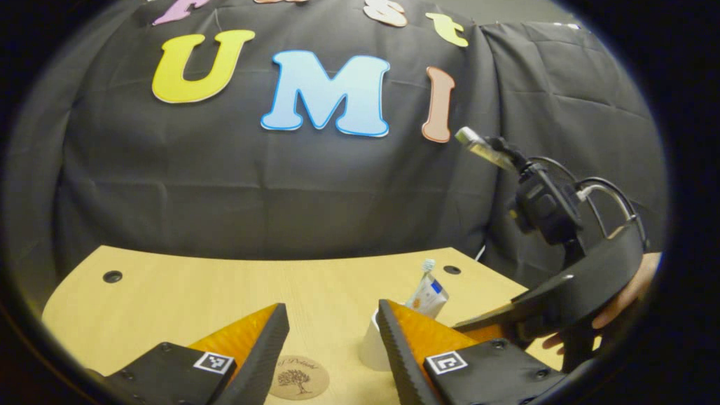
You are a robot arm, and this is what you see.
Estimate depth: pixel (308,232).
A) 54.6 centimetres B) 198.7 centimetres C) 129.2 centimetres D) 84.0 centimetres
D)

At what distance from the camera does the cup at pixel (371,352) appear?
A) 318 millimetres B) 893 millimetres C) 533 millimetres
A)

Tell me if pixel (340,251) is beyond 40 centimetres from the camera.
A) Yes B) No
A)

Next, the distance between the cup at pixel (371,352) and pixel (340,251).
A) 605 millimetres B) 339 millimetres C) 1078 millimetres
A)

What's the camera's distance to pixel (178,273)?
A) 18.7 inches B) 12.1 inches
A)

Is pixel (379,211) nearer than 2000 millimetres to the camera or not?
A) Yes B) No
A)

